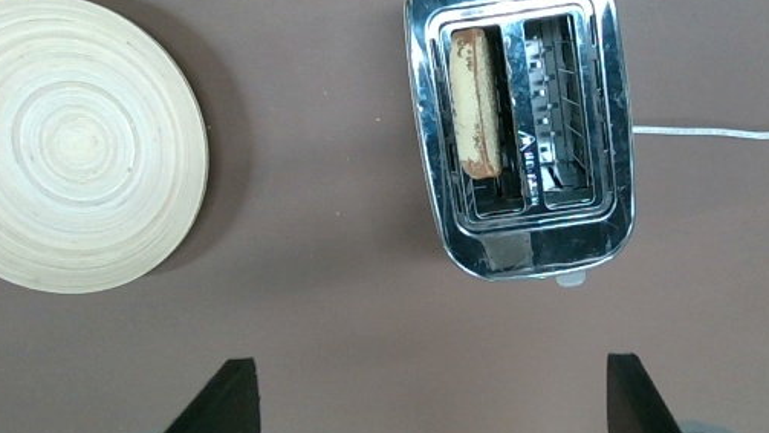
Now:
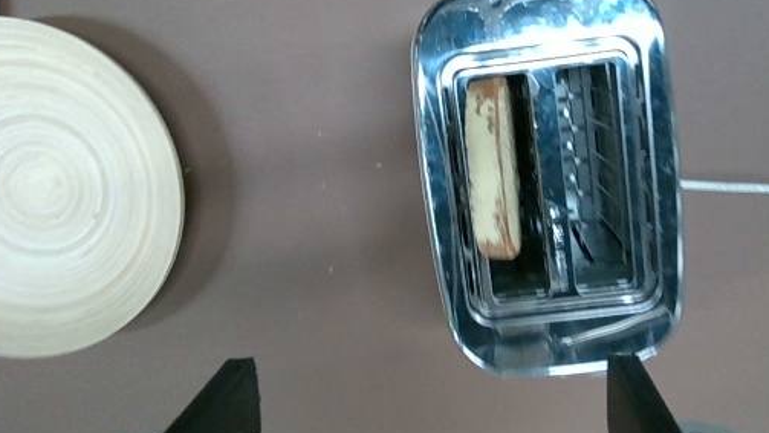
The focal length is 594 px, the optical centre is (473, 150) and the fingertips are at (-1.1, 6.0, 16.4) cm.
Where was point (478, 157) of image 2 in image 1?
[460, 91]
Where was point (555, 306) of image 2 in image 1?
[529, 220]
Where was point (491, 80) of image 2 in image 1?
[470, 30]
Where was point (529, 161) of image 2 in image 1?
[507, 105]
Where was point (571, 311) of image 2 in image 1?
[542, 223]
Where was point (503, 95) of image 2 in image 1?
[481, 43]
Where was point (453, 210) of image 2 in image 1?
[441, 140]
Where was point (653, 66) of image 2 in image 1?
[605, 16]
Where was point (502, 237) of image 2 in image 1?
[481, 156]
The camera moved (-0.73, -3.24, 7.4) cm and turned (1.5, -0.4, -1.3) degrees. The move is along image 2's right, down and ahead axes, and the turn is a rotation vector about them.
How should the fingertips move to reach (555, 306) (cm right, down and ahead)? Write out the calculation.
Match in image 1: (529, 220)
Lens distortion: small
Without the rotation = (529, 220) rotated by (-1.5, 0.4, 1.3) degrees = (532, 237)
Shift in y = 237 - 306 = -69 px
Pixels from centre = 237 - 150 = 87 px
Depth = (focal length * move down - pixels from centre * move ahead) / shift = (594 * (-3.24) - 87 * 7.4) / (-69) = (-1924.56 - 643.8) / (-69) = -2568.36 / (-69) = 37.2 cm
Right of the camera = (x - centre x) * depth / focal length = (555 - 473) * 37.2 / 594 = 5.1 cm
Down from the camera = (y - centre y) * depth / focal length = (306 - 150) * 37.2 / 594 = 9.8 cm
Offset = (right, down, depth) - fingertips = (5.1, 9.8, 37.2) - (-1.1, 6.0, 16.4) = (6.2, 3.8, 20.8) cm
If I closed now, would that point be between the fingertips? no
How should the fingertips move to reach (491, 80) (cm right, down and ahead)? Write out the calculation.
Match in image 1: (470, 30)
Lens distortion: small
Without the rotation = (470, 30) rotated by (-1.5, 0.4, 1.3) degrees = (477, 46)
Shift in y = 46 - 80 = -34 px
Pixels from centre = 46 - 150 = -104 px
Depth = (focal length * move down - pixels from centre * move ahead) / shift = (594 * (-3.24) - (-104) * 7.4) / (-34) = (-1924.56 - (-769.6)) / (-34) = -1154.96 / (-34) = 34.0 cm
Right of the camera = (x - centre x) * depth / focal length = (491 - 473) * 34.0 / 594 = 1.0 cm
Down from the camera = (y - centre y) * depth / focal length = (80 - 150) * 34.0 / 594 = -4.0 cm
Offset = (right, down, depth) - fingertips = (1.0, -4.0, 34.0) - (-1.1, 6.0, 16.4) = (2.1, -10.0, 17.6) cm
If I closed now, would that point be between the fingertips? no
